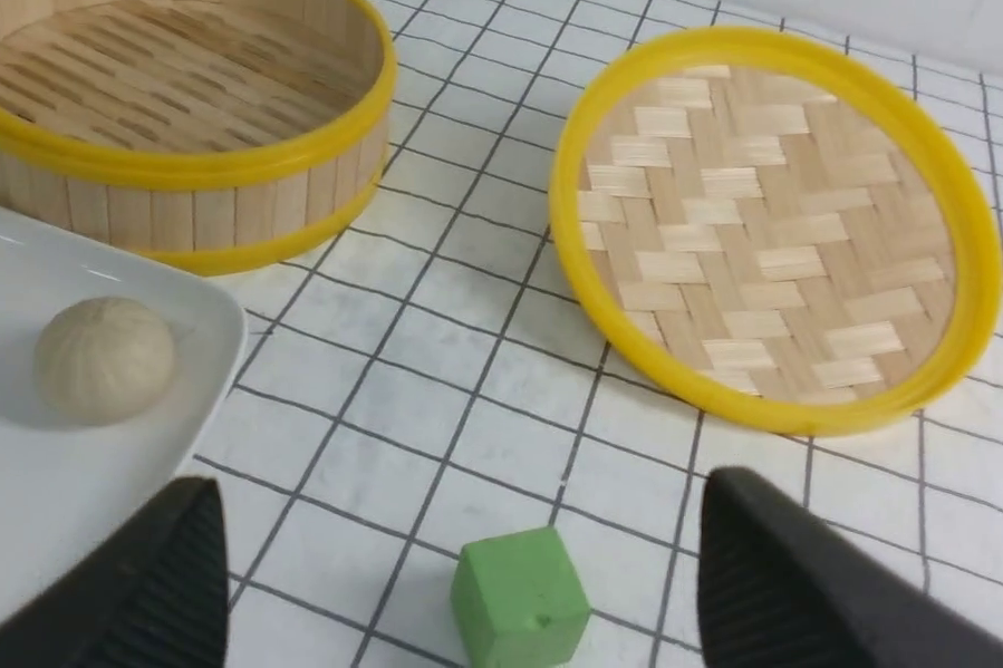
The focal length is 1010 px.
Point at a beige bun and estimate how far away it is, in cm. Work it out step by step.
Location: (104, 359)
Edges: (35, 360), (176, 360)
Size in the image = 176 − 35 = 141 px
Actual size ≈ 5.2 cm
Depth = focal length × actual size / size in the image = 1010 × 5.2 / 141 = 37.2 cm
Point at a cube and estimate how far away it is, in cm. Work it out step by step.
Location: (518, 594)
Edges: (454, 617), (584, 589)
Size in the image = √((584 − 454)² + (617 − 589)²) = 133 px
Actual size ≈ 4.7 cm
Depth = focal length × actual size / size in the image = 1010 × 4.7 / 133 = 35.7 cm
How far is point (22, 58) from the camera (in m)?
0.548
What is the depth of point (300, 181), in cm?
46.9
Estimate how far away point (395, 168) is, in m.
0.564
